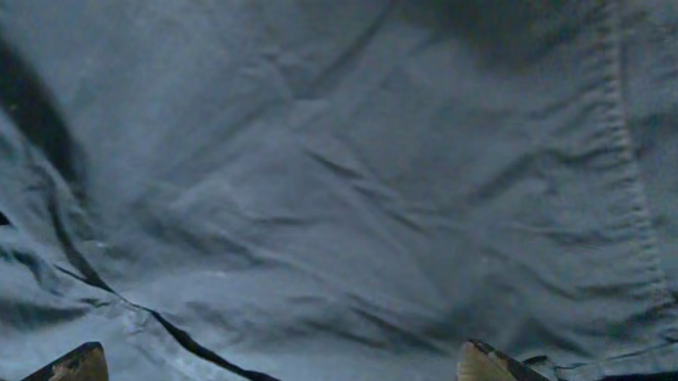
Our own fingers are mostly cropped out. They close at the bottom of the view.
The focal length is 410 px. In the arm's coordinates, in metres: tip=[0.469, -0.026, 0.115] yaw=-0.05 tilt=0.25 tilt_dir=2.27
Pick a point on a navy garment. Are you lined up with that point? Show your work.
Navy garment: pixel (306, 189)
Where the gripper would land: (322, 234)
Gap right in the picture ~ -0.009 m
Gap up in the picture ~ 0.024 m
Picture right, in the arm's axes = (cos(yaw), sin(yaw)) = (cos(-0.05), sin(-0.05)) = (0.999, -0.050)
Picture up, in the arm's axes = (-sin(yaw), cos(yaw)) = (0.050, 0.999)
Move = gap right * picture right + gap up * picture up = -0.009 * (0.999, -0.050) + 0.024 * (0.050, 0.999) = (-0.008, 0.024) m
Goal = tip + move = (0.469, -0.026) + (-0.008, 0.024) = (0.461, -0.002) m
Distance to move = sqrt((-0.008)**2 + 0.024**2) = 0.025 m
Lined up (within 0.02 m)? 0.025 >= 0.02, so no
